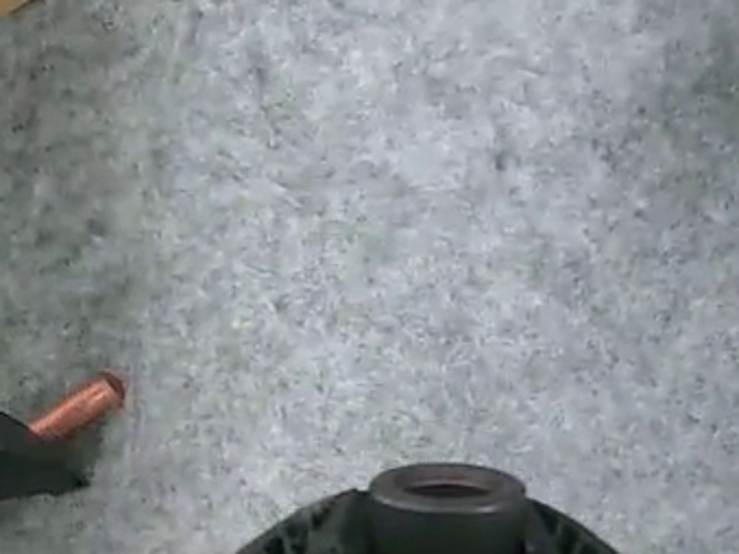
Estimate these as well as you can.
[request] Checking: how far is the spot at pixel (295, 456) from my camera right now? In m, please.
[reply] 0.271m.
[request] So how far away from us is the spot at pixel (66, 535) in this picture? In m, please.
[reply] 0.289m.
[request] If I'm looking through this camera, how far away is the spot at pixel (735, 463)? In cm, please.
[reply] 23.7cm.
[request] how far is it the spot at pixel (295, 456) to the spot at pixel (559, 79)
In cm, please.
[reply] 12.3cm.
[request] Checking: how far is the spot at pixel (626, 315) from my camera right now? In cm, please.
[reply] 24.8cm.
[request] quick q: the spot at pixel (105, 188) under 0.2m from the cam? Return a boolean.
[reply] False
